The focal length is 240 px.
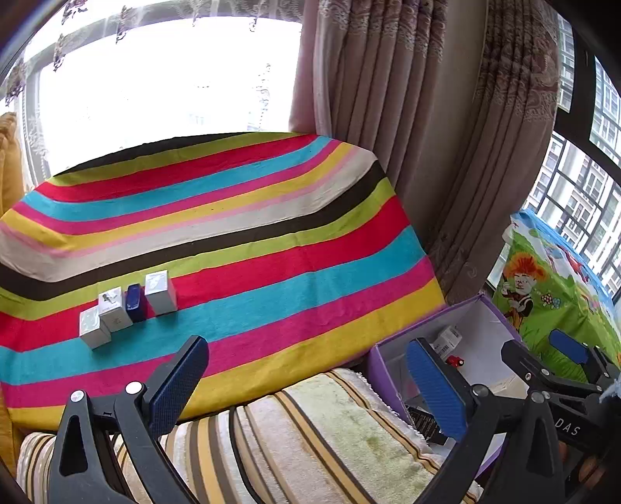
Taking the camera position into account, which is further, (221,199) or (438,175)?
(438,175)

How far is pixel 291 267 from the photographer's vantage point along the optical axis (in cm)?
38.4

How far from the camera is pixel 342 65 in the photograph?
0.434 metres

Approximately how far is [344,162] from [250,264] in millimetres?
325

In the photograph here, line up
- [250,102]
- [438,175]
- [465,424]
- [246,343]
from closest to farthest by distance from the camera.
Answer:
[465,424] < [246,343] < [250,102] < [438,175]

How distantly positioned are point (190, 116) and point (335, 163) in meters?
0.410

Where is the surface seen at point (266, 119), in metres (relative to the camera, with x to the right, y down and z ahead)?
(-0.115, -0.434, 0.591)

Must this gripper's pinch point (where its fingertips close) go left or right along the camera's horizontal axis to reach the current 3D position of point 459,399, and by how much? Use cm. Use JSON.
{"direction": "right", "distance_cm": 5.2}

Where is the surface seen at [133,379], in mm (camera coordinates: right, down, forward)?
(-206, 132, 208)

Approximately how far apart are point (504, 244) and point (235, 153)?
0.945 metres

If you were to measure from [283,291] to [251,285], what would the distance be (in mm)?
48

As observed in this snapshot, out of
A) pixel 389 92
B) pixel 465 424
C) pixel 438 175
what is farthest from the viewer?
pixel 438 175

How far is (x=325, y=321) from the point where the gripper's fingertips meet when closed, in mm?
192

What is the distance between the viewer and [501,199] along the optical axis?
62.6 centimetres

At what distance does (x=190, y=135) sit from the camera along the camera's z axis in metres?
0.523

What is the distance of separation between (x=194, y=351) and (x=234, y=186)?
0.520 m

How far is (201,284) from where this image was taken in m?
0.334

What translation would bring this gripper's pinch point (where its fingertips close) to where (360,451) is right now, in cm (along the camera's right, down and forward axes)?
(4.0, 9.8, 0.3)

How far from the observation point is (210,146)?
1.809ft

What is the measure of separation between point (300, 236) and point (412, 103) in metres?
0.502

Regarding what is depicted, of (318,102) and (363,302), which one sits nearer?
(363,302)

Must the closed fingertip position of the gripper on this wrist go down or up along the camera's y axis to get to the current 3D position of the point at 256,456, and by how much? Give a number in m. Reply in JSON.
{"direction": "down", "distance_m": 0.100}

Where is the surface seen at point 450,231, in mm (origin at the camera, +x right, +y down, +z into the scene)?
(606, -158, 870)

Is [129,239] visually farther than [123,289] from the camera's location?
Yes

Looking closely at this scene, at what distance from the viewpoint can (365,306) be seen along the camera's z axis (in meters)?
0.343

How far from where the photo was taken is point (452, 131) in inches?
25.87

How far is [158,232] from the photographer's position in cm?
41.4
